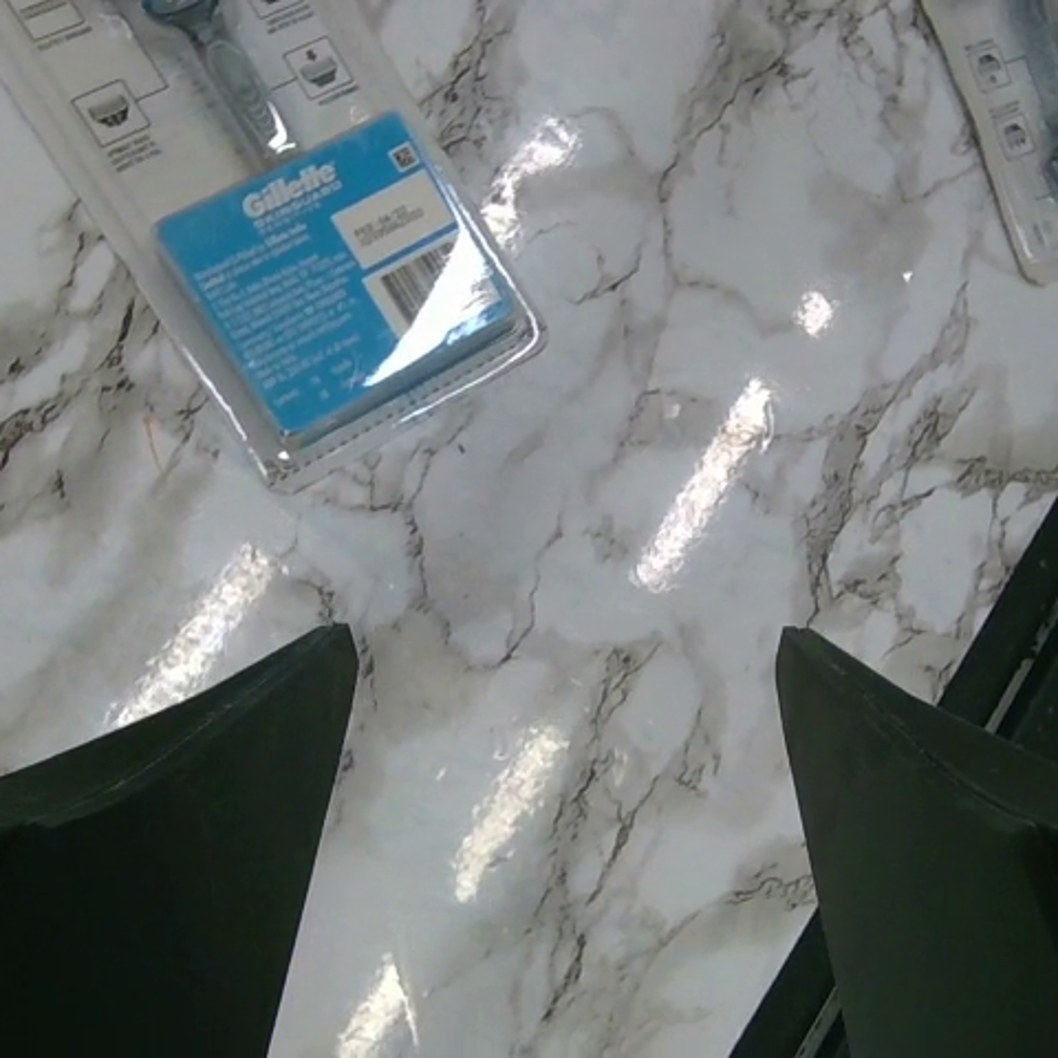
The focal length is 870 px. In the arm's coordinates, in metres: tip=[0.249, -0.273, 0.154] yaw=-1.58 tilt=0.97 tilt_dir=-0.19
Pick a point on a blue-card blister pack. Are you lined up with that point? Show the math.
Blue-card blister pack: pixel (245, 144)
Spot straight below the gripper: (477, 626)
Error right in the picture ≈ -0.073 m
Error up in the picture ≈ 0.150 m
Picture right, in the arm's axes = (cos(yaw), sin(yaw)) = (cos(-1.58), sin(-1.58)) = (-0.009, -1.000)
Picture up, in the arm's axes = (-sin(yaw), cos(yaw)) = (1.000, -0.009)
Move = error right × picture right + error up × picture up = -0.073 × (-0.009, -1.000) + 0.150 × (1.000, -0.009) = (0.151, 0.072) m
Target = tip + move = (0.249, -0.273) + (0.151, 0.072) = (0.400, -0.201) m
Distance to move = √(0.151² + 0.072²) = 0.167 m
Lined up (within 0.02 m)? 0.167 ≥ 0.02, so no
